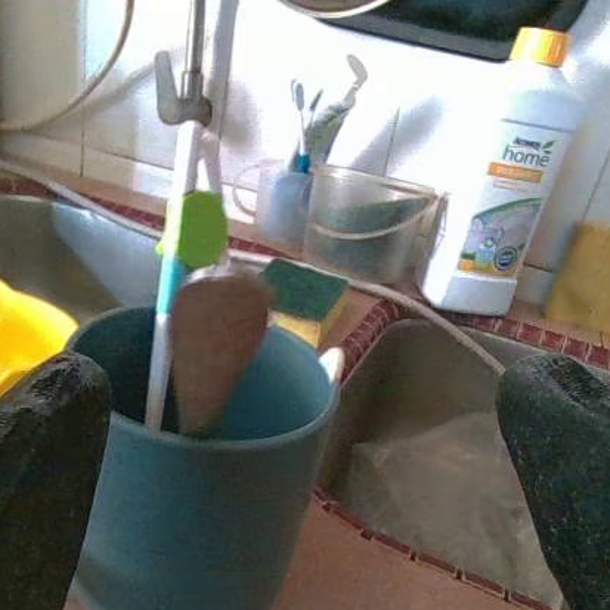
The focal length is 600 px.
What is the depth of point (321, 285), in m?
0.451
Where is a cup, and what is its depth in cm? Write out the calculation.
Pixel: (279, 213)
Opposite edges: (263, 241), (275, 159)
Size in pixels = √((275 - 263)² + (241 - 159)²) = 83 px
True size ≈ 8.0 cm
Distance = focal length × true size / size in pixels = 600 × 8.0 / 83 = 57.8 cm
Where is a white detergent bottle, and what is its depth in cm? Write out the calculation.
Pixel: (470, 272)
Opposite edges: (472, 159), (550, 189)
Size in pixels = √((550 - 472)² + (189 - 159)²) = 84 px
True size ≈ 6.8 cm
Distance = focal length × true size / size in pixels = 600 × 6.8 / 84 = 48.6 cm
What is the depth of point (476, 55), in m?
0.522
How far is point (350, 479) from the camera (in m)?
0.451
